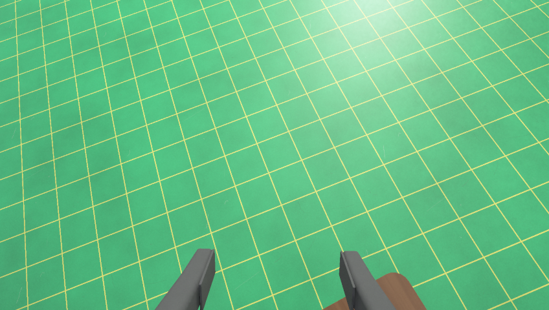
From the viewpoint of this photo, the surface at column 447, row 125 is 272 mm away.
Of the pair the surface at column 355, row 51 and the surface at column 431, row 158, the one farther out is the surface at column 355, row 51.
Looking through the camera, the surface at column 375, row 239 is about 242 mm away.
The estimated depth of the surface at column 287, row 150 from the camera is 278 mm.
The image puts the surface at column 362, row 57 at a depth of 309 mm.
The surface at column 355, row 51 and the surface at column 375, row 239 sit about 174 mm from each other.
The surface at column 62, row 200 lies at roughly 281 mm from the camera.
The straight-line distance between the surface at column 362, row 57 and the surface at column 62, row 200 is 294 mm.
